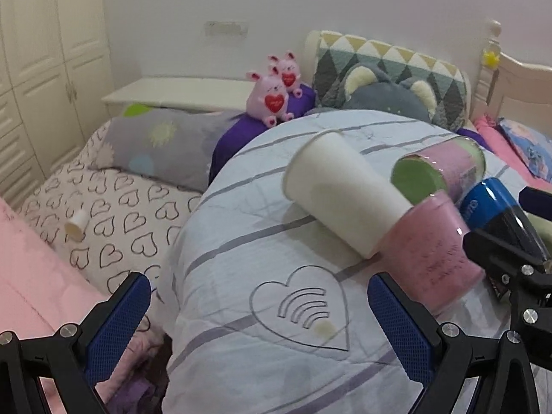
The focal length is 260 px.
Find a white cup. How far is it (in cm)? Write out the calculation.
Location: (332, 182)
Edges: (320, 222), (367, 162)
Size in pixels = √((367 - 320)² + (222 - 162)²) = 76 px
Real size ≈ 5.7 cm
Depth = focal length · real size / size in pixels = 260 · 5.7 / 76 = 19.5 cm
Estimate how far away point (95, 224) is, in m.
0.765
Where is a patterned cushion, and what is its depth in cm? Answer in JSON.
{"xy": [340, 51], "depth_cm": 89.4}
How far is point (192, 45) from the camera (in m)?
1.262
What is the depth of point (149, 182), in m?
0.922
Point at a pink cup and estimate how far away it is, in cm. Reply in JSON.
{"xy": [423, 253], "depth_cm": 13.9}
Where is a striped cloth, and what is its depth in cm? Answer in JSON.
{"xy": [276, 384], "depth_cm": 12.0}
